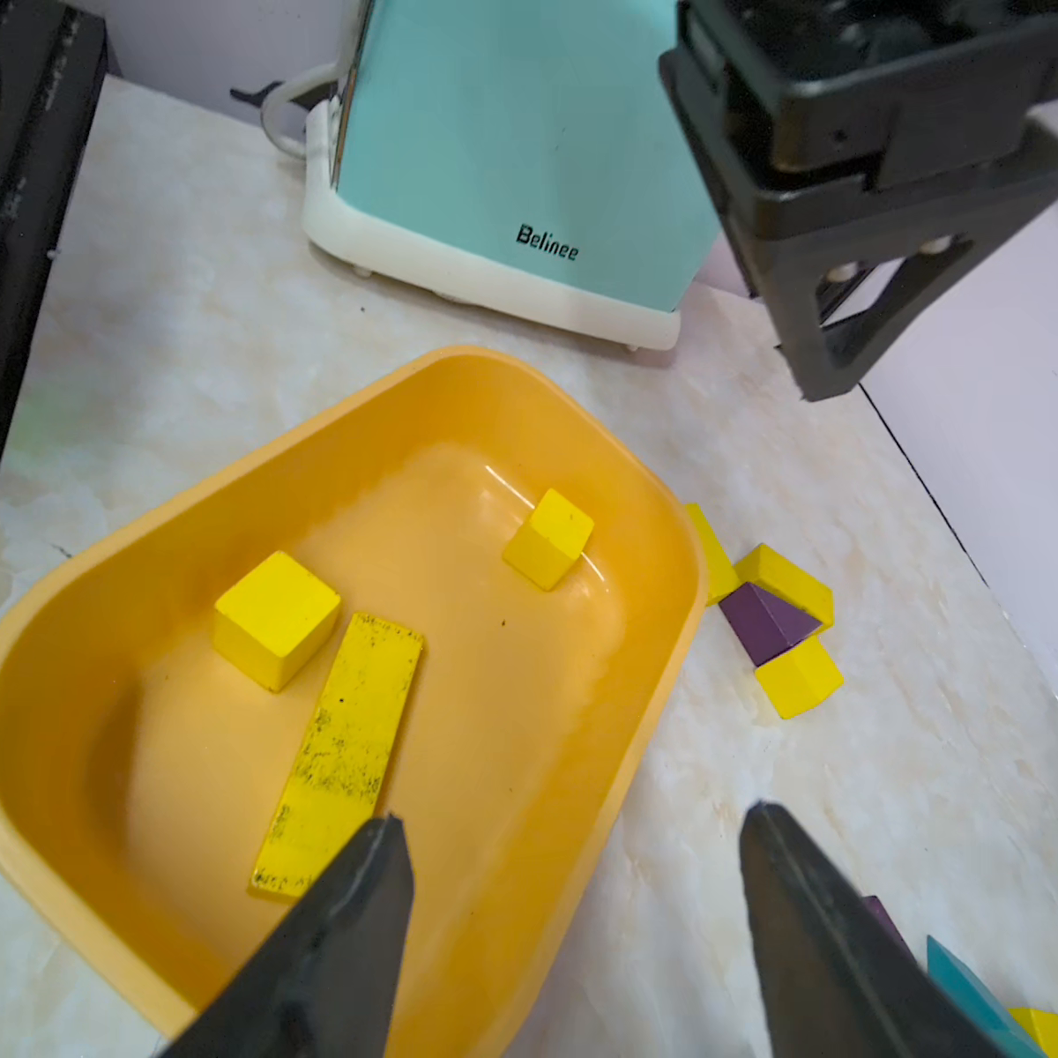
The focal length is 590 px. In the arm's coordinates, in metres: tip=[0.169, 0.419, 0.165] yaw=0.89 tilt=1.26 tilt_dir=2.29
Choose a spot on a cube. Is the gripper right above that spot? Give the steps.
Cube: pixel (276, 611)
Going straight down, the gripper lands at: (362, 972)
Offset right in the picture ≈ -0.061 m
Offset up in the picture ≈ 0.087 m
Picture right, in the arm's axes = (cos(yaw), sin(yaw)) = (cos(0.89), sin(0.89)) = (0.629, 0.777)
Picture up, in the arm's axes = (-sin(yaw), cos(yaw)) = (-0.777, 0.629)
Move = offset right × picture right + offset up × picture up = -0.061 × (0.629, 0.777) + 0.087 × (-0.777, 0.629) = (-0.106, 0.007) m
Goal = tip + move = (0.169, 0.419) + (-0.106, 0.007) = (0.063, 0.426) m
Length of the move = √((-0.106)² + 0.007²) = 0.106 m
Lined up (within 0.02 m)? 0.106 ≥ 0.02, so no
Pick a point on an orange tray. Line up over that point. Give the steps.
Orange tray: pixel (123, 747)
Going straight down, the gripper lands at: (362, 972)
Offset right in the picture ≈ -0.090 m
Offset up in the picture ≈ 0.048 m
Picture right, in the arm's axes = (cos(yaw), sin(yaw)) = (cos(0.89), sin(0.89)) = (0.629, 0.777)
Picture up, in the arm's axes = (-sin(yaw), cos(yaw)) = (-0.777, 0.629)
Move = offset right × picture right + offset up × picture up = -0.090 × (0.629, 0.777) + 0.048 × (-0.777, 0.629) = (-0.094, -0.040) m
Goal = tip + move = (0.169, 0.419) + (-0.094, -0.040) = (0.075, 0.379) m
Length of the move = √((-0.094)² + (-0.040)²) = 0.102 m
Already lined up (within 0.02 m)? 0.102 ≥ 0.02, so no
